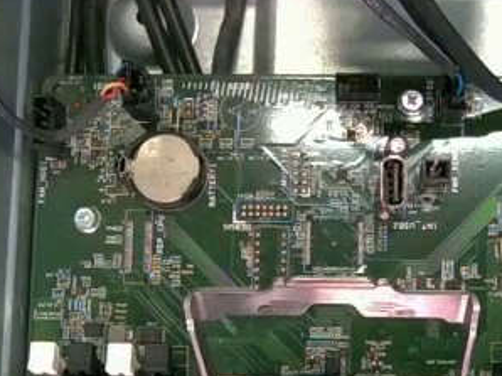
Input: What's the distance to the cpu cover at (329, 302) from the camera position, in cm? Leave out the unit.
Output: 19.2
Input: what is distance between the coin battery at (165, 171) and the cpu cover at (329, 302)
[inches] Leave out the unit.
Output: 2.4
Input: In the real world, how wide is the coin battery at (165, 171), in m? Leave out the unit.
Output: 0.020
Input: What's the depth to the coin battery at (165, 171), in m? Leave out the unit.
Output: 0.190
